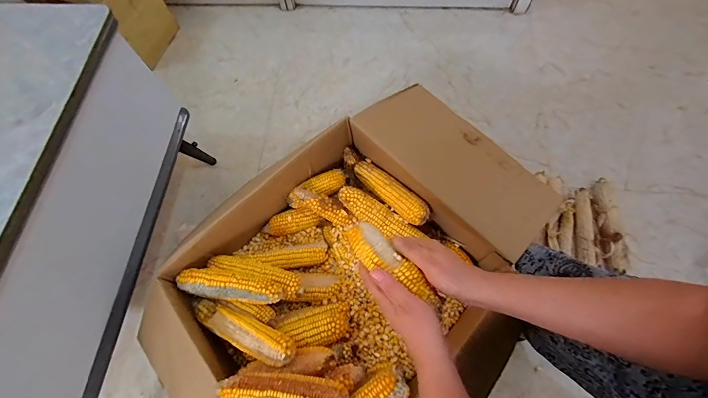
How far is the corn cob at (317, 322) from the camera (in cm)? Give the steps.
Edges: (276, 328), (349, 315)
Real size ~ 13.0 cm
Size in the image = sqrt((349 - 276)**2 + (328 - 315)**2) = 74 px
Focal length ~ 340 px
Depth = focal length * real size / size in the image = 340 * 13.0 / 74 = 59.7 cm
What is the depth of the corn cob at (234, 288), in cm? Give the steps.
Edges: (175, 278), (281, 292)
Real size ~ 18.6 cm
Size in the image = sqrt((281 - 175)**2 + (292 - 278)**2) = 107 px
Depth = focal length * real size / size in the image = 340 * 18.6 / 107 = 59.1 cm
